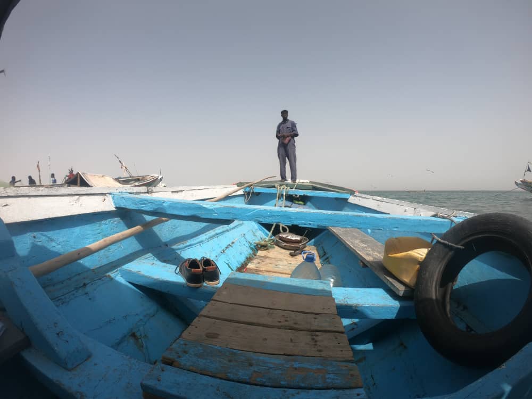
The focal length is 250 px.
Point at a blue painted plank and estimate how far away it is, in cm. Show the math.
Position in the image: (279, 215)
Opposite edges: (114, 201), (449, 225)
Size in pixels = √((449 - 114)² + (225 - 201)²) = 336 px
True size ≈ 181.0 cm
Distance from the camera = focal length × true size / size in pixels = 250 × 181.0 / 336 = 134.7 cm
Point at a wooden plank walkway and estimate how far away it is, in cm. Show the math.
Position in the image: (268, 338)
Opposite edges: (185, 330), (348, 345)
Size in pixels = √((348 - 185)² + (345 - 330)²) = 164 px
True size ≈ 60.9 cm
Distance from the camera = focal length × true size / size in pixels = 250 × 60.9 / 164 = 92.8 cm
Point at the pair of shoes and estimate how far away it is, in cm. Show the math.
Position in the image: (199, 272)
Opposite edges: (176, 268), (219, 274)
Size in pixels = √((219 - 176)² + (274 - 268)²) = 43 px
True size ≈ 24.9 cm
Distance from the camera = focal length × true size / size in pixels = 250 × 24.9 / 43 = 144.8 cm
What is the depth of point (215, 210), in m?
1.375
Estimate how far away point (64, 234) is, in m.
1.393
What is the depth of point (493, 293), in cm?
119.2
